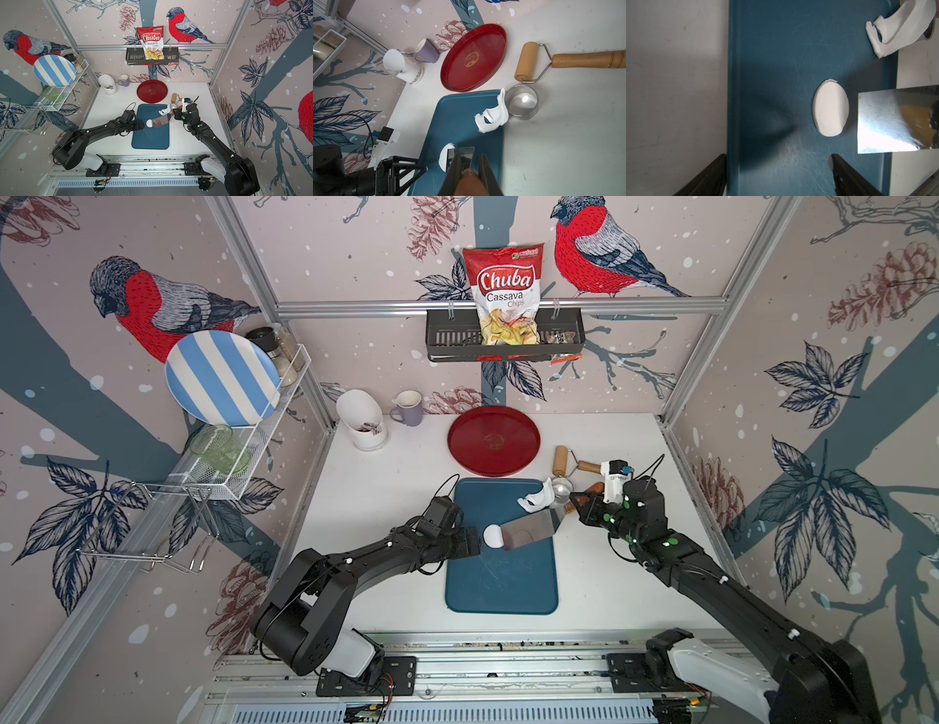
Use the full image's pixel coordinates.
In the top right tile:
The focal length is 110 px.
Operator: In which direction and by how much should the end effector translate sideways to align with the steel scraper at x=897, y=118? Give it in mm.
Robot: Right: 125 mm
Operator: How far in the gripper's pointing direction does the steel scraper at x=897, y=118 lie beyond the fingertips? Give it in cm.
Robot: 3.3 cm
